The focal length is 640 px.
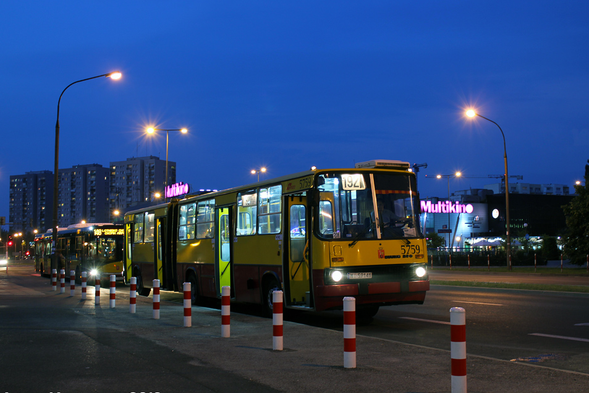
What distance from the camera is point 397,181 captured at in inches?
514

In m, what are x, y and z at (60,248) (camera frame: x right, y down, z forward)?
(-12.90, 2.88, 34.92)

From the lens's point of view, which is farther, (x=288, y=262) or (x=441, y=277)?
(x=441, y=277)

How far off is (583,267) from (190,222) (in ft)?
111

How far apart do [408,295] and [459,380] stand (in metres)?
6.52

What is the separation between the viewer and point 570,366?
27.0 ft

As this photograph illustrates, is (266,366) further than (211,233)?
No

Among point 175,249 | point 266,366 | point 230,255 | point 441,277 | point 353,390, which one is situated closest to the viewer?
point 353,390

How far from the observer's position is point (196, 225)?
1847 centimetres

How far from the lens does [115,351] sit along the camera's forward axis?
29.4 feet

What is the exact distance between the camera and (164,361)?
8164 mm

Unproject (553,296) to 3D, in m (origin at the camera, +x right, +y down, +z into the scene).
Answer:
(7.69, 2.97, 18.93)

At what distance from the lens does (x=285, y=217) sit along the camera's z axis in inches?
534

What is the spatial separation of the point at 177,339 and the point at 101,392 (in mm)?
3725

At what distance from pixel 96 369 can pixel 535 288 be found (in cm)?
1739

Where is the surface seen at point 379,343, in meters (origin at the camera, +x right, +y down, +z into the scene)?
(1.25, 2.17, 9.36)

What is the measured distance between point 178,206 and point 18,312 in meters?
6.60

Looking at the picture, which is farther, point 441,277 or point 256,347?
point 441,277

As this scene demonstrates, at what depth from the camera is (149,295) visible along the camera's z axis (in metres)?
22.6

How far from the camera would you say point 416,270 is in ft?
41.7

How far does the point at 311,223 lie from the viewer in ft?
41.1

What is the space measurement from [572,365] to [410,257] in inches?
186

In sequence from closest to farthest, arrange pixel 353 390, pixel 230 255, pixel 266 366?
1. pixel 353 390
2. pixel 266 366
3. pixel 230 255
